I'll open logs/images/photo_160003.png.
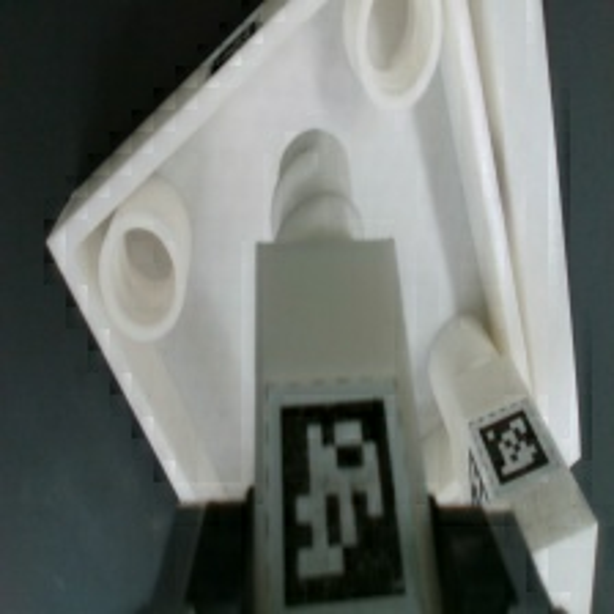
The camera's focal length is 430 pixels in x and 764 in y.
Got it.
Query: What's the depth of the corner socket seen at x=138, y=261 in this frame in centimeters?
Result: Seen from the camera, the corner socket seen at x=138, y=261 lies at a depth of 19.7 cm.
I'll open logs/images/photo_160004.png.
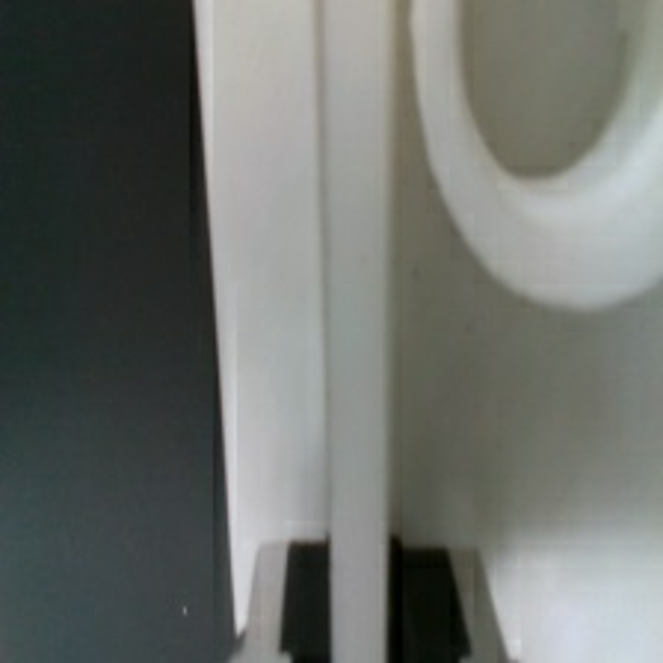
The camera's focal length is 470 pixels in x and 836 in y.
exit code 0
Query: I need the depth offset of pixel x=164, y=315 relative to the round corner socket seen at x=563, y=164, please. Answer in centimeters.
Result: Relative to the round corner socket seen at x=563, y=164, pixel x=164, y=315 is further back by 2.8 cm.
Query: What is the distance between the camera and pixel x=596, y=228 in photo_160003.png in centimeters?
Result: The camera sees pixel x=596, y=228 in photo_160003.png at a depth of 23.3 cm.
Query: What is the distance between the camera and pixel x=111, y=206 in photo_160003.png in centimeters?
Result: Along the camera's viewing axis, pixel x=111, y=206 in photo_160003.png is 16.9 cm out.
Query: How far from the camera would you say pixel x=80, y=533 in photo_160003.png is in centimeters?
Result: Relative to the camera, pixel x=80, y=533 in photo_160003.png sits at a depth of 24.4 cm.
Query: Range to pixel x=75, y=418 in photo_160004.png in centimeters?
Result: The image puts pixel x=75, y=418 in photo_160004.png at a depth of 13.7 cm.
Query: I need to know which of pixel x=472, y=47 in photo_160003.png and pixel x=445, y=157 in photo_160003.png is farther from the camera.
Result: Given pixel x=472, y=47 in photo_160003.png and pixel x=445, y=157 in photo_160003.png, the farther one from the lens is pixel x=445, y=157 in photo_160003.png.
